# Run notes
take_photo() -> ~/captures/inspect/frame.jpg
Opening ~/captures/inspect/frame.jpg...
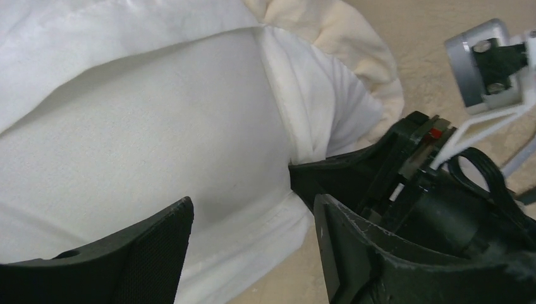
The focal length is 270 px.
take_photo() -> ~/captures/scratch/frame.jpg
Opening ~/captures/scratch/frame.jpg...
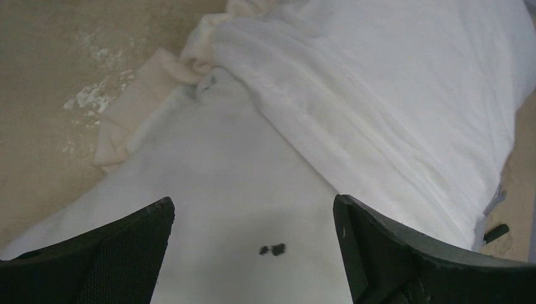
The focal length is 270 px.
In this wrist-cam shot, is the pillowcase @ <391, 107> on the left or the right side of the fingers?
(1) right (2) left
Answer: (1)
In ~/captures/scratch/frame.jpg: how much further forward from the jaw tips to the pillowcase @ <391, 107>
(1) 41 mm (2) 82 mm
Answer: (2)
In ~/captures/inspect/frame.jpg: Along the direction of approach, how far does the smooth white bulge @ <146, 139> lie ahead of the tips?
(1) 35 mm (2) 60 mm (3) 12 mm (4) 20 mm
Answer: (1)
